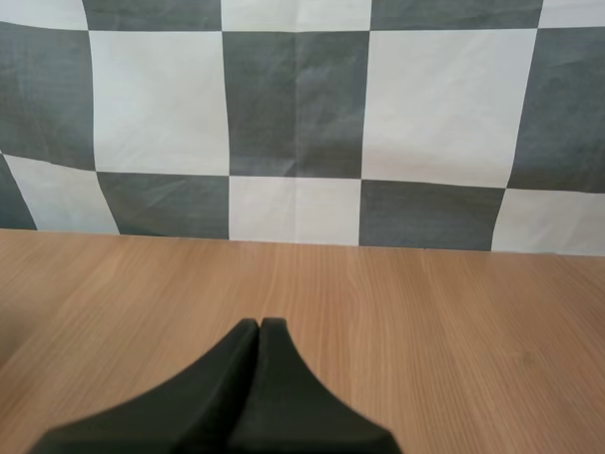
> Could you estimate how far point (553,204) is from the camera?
418 millimeters
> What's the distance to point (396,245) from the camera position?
463 millimeters
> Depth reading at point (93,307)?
359 millimeters
